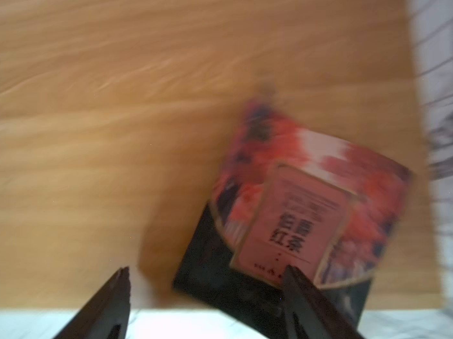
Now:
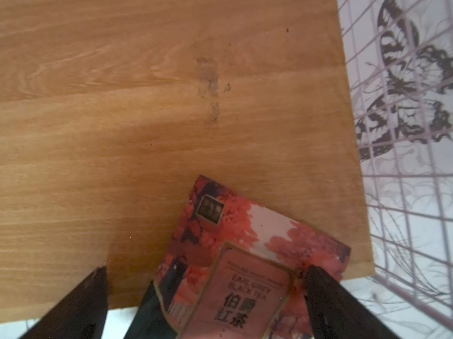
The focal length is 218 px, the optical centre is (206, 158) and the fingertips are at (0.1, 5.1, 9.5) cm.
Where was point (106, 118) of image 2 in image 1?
[165, 129]
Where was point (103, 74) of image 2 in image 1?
[164, 86]
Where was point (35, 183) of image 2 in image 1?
[100, 187]
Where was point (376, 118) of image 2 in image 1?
[450, 134]
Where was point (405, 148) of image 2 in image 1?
out of view
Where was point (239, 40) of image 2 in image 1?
[301, 51]
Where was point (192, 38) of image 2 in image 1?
[253, 50]
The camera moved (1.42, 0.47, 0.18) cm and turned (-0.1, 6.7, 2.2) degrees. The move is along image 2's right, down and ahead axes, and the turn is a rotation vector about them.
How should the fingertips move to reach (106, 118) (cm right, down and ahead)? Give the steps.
Match in image 1: (165, 129)
Lens distortion: small
Without the rotation = (165, 129) rotated by (0.1, -6.7, -2.2) degrees = (137, 130)
Shift in x = 137 - 106 = 31 px
Pixels from centre = 137 - 206 = -69 px
Depth = (focal length * move right - pixels from centre * move ahead) / shift = (218 * 1.42 - (-69) * 0.18) / 31 = (309.56 - (-12.42)) / 31 = 321.98 / 31 = 10.4 cm
Right of the camera = (x - centre x) * depth / focal length = (106 - 206) * 10.4 / 218 = -4.8 cm
Down from the camera = (y - centre y) * depth / focal length = (118 - 158) * 10.4 / 218 = -1.9 cm
Offset = (right, down, depth) - fingertips = (-4.8, -1.9, 10.4) - (0.1, 5.1, 9.5) = (-4.9, -7.0, 0.9) cm
Between the fingers? no
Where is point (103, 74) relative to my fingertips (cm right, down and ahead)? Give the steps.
Match in image 1: (164, 86)
Lens distortion: small
Without the rotation = (164, 86) rotated by (0.1, -6.7, -2.2) degrees = (134, 86)
Shift in x = 134 - 103 = 31 px
Pixels from centre = 134 - 206 = -72 px
Depth = (focal length * move right - pixels from centre * move ahead) / shift = (218 * 1.42 - (-72) * 0.18) / 31 = (309.56 - (-12.96)) / 31 = 322.52 / 31 = 10.4 cm
Right of the camera: about -4.9 cm
Down from the camera: about -3.7 cm
Offset = (right, down, depth) - fingertips = (-4.9, -3.7, 10.4) - (0.1, 5.1, 9.5) = (-5.0, -8.8, 0.9) cm
Between the fingers? no
